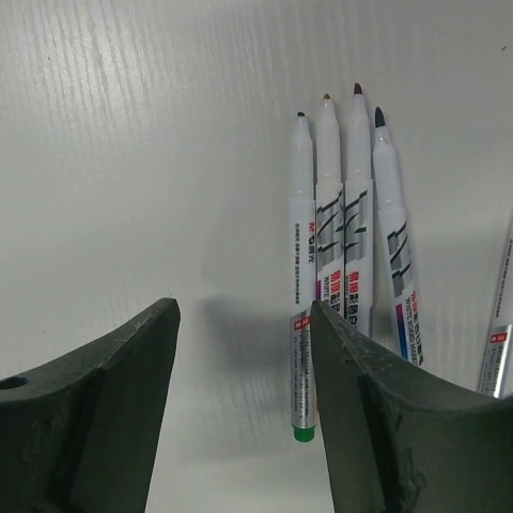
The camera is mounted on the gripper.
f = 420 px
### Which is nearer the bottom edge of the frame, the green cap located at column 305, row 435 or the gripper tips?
the green cap located at column 305, row 435

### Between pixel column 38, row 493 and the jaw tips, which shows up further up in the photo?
the jaw tips

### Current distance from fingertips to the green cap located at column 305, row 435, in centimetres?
6.2 cm

